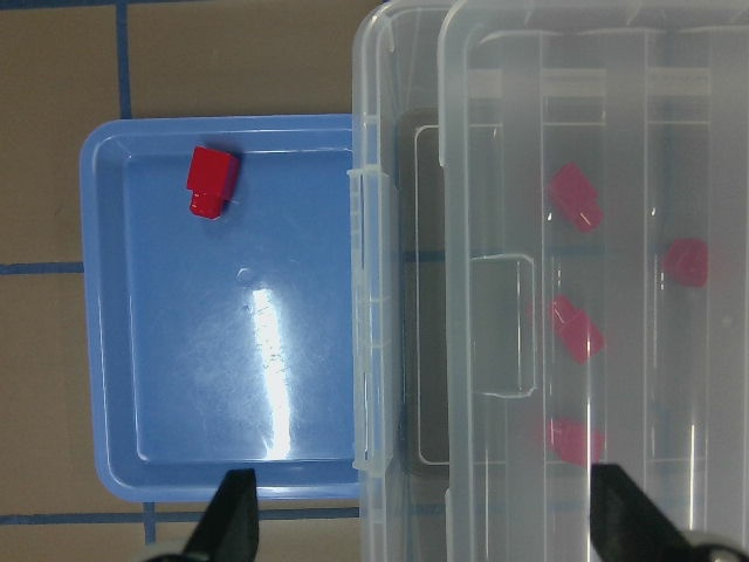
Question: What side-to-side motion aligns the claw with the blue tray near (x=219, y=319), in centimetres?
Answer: 16.0cm left

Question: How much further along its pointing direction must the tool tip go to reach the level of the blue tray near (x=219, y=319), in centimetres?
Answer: 33.7cm

